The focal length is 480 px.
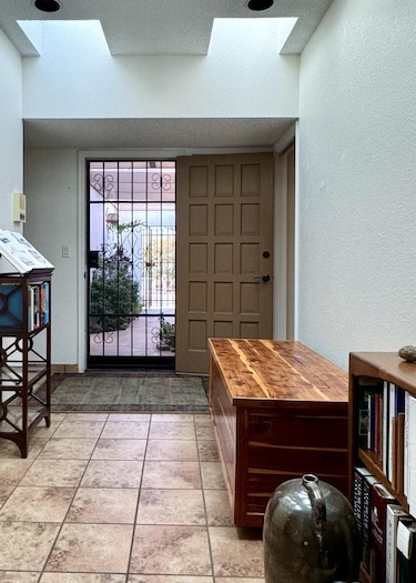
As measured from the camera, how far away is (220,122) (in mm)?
4050

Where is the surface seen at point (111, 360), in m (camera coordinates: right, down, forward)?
(-1.06, 0.76, 5.13)

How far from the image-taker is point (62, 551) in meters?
1.69

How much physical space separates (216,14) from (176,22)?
275mm

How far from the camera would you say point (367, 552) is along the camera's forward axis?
4.81ft

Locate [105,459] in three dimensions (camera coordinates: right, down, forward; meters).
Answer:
(-0.58, 0.96, 2.63)

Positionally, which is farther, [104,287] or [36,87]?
[104,287]

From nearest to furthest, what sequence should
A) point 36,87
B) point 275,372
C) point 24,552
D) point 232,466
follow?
point 24,552 → point 232,466 → point 275,372 → point 36,87

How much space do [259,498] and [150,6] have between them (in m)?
2.87

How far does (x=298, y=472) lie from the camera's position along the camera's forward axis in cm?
181

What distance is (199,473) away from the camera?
248cm

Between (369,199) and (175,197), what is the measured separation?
277cm

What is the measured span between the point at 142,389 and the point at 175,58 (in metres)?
2.70

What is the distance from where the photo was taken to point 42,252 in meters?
4.80

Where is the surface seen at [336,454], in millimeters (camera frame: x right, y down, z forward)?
(483, 624, 1829)

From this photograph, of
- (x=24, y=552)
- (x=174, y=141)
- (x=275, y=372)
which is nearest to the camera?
(x=24, y=552)

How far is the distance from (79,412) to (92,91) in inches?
97.5

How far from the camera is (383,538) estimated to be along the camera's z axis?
4.44 feet

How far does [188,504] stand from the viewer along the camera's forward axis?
6.95ft

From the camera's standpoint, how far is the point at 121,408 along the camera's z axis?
3.64m

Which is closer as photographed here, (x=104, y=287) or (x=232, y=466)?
(x=232, y=466)

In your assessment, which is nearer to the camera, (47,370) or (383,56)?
(383,56)

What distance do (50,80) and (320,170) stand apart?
2.17 meters
